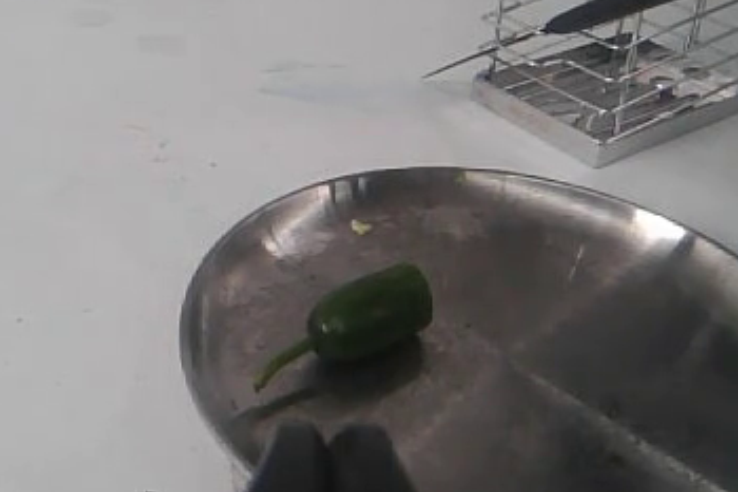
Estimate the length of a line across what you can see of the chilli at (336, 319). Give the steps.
True size ≈ 2.8 cm
Edge pixels: (328, 294), (351, 362)
Apparent size = √((351 - 328)² + (362 - 294)²) = 72 px
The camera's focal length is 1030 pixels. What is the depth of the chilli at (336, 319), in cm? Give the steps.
Distance = focal length · true size / apparent size = 1030 · 2.8 / 72 = 40.1 cm
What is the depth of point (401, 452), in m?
0.358
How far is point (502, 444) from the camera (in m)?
0.365
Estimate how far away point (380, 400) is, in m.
0.382
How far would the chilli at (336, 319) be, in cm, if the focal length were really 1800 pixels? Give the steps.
Distance = focal length · true size / apparent size = 1800 · 2.8 / 72 = 70.0 cm
